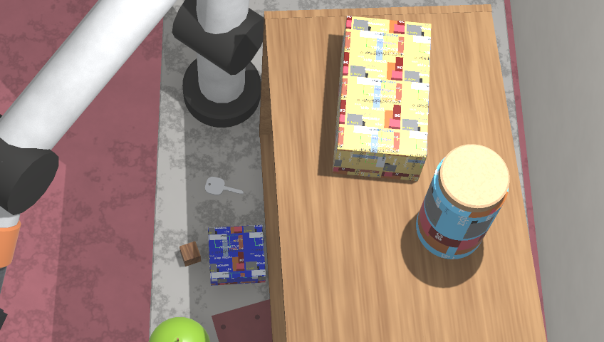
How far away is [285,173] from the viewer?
4.004 feet

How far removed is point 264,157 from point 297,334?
1.551ft

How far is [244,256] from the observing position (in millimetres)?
1492

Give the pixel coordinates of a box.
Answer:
[236,255]

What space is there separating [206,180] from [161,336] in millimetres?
263

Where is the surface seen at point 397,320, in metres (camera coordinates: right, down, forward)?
(0.102, 0.159, 1.157)

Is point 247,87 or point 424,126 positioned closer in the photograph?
point 424,126

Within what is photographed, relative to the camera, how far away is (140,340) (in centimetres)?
209.0

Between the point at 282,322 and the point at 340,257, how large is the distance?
319 millimetres

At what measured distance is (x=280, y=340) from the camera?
146.4 centimetres

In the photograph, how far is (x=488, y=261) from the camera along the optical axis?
3.905 ft

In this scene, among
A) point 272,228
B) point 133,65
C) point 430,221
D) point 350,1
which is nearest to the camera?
point 430,221

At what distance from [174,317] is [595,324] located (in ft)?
2.594

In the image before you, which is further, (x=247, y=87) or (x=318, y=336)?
(x=247, y=87)

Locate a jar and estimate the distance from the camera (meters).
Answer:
(462, 201), 1.058 meters

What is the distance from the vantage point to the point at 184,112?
1609 millimetres

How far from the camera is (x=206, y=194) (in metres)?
1.557

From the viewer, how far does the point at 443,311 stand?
1.164 m

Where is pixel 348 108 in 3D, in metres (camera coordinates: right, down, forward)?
(0.051, -0.068, 1.185)
